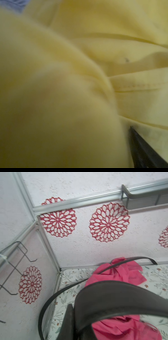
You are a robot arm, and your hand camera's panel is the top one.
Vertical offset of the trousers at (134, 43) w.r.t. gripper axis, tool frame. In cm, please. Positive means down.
-7.9
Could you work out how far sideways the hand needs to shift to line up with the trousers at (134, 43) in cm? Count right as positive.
3.7
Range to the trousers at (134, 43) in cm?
8.7
